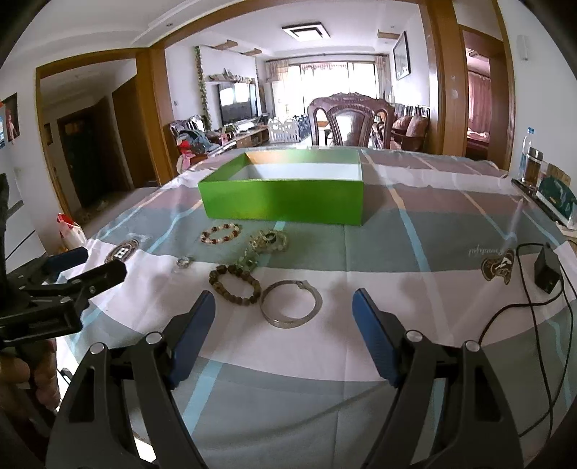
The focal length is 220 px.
| depth at point (137,255) | 0.321m |
| point (123,313) depth value | 0.217m |
| point (284,243) distance from point (339,280) | 0.101m |
| farther from camera (point (284,243) vs point (339,280)) | Point (284,243) |
| distance camera to point (393,396) | 0.123m |
